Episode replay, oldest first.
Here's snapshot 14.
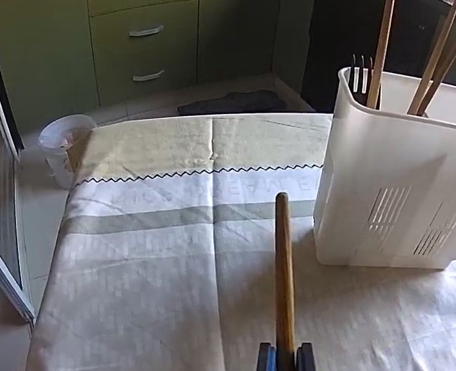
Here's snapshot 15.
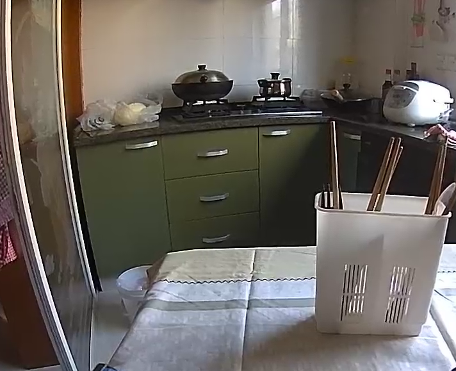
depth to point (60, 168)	57.1in
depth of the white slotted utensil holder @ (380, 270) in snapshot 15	15.1in
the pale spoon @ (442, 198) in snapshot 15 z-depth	15.2in
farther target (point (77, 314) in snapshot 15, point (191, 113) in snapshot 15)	point (191, 113) in snapshot 15
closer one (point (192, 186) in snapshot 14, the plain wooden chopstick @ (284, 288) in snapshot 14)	the plain wooden chopstick @ (284, 288) in snapshot 14
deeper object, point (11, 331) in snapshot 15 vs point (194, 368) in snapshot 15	point (11, 331) in snapshot 15
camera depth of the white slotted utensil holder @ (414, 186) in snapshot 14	9.8in
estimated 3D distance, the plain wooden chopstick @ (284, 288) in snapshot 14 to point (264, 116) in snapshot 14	15.3in
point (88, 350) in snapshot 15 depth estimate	51.7in
